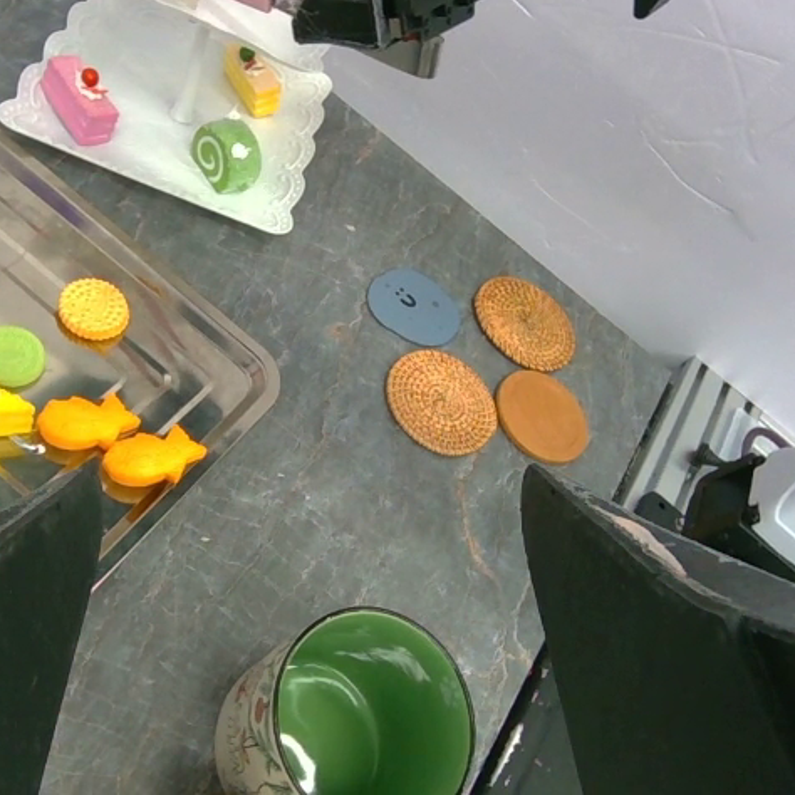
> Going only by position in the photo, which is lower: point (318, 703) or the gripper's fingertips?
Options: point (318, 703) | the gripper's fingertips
point (318, 703)
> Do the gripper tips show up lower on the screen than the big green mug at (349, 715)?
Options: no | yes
no
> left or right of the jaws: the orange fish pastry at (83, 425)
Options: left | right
left
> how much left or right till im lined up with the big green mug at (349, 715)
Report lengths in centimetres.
2.0 centimetres to the right
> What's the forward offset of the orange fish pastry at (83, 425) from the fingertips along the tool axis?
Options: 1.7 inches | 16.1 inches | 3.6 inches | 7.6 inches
7.6 inches
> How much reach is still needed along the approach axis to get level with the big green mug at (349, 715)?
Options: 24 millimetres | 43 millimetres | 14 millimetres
43 millimetres
